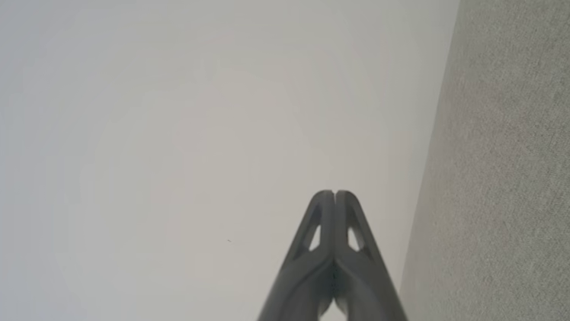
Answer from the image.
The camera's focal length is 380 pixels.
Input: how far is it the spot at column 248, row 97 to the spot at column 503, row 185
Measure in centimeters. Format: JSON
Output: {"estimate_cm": 37.9}
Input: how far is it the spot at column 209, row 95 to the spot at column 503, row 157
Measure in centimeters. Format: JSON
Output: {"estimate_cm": 40.7}
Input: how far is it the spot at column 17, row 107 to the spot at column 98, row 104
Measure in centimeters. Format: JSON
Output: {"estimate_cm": 10.9}
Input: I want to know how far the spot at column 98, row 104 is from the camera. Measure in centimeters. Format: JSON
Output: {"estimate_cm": 55.5}
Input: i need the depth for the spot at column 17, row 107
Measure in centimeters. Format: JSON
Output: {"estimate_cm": 55.6}
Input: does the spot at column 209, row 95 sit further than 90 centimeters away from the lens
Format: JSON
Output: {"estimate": false}
